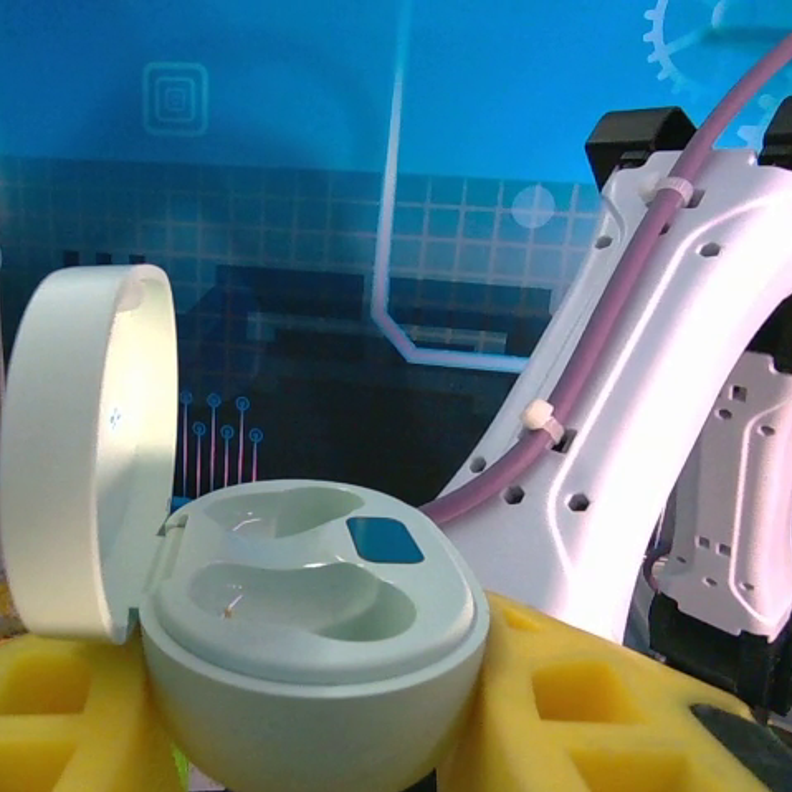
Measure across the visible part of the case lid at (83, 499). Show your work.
Actual size: about 3.7 cm
Edge pixels: (74, 636), (99, 266)
Apparent size = sqrt((99 - 74)^2 + (636 - 266)^2) = 371 px
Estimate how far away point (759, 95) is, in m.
0.608
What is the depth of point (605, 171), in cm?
24.8
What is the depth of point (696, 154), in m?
0.212
